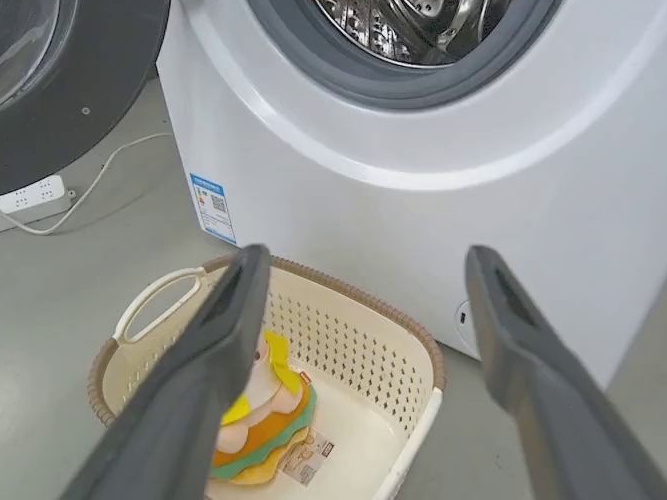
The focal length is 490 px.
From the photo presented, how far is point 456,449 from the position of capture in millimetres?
543

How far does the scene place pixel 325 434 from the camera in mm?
554

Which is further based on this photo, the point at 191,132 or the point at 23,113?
the point at 191,132

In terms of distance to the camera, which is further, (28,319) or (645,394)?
(28,319)

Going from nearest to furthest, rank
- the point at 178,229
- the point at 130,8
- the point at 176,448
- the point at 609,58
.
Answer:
the point at 176,448 → the point at 609,58 → the point at 130,8 → the point at 178,229

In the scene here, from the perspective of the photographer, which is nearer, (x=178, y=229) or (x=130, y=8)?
(x=130, y=8)

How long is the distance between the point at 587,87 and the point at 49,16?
1.545 feet

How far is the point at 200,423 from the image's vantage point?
0.252 ft

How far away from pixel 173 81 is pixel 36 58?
178mm

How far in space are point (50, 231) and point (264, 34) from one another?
0.593 m

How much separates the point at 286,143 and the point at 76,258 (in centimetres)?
47.0

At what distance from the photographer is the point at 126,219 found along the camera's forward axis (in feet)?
2.959

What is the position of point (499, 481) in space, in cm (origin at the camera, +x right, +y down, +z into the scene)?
(17.4, 24.2, 51.4)

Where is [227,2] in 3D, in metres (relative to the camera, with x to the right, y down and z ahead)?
(-0.114, -0.267, 0.521)

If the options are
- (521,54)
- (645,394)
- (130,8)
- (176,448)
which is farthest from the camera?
(645,394)

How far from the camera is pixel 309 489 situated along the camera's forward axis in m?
0.511

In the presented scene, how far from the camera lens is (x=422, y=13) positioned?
767 millimetres

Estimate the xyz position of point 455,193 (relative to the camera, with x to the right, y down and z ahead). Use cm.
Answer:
(11.7, -5.5, 46.4)

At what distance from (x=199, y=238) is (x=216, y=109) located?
0.299 m

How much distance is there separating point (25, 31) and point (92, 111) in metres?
0.094

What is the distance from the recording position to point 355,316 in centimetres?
52.9

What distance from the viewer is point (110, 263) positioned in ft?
2.646

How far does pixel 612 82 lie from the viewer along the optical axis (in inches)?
13.41
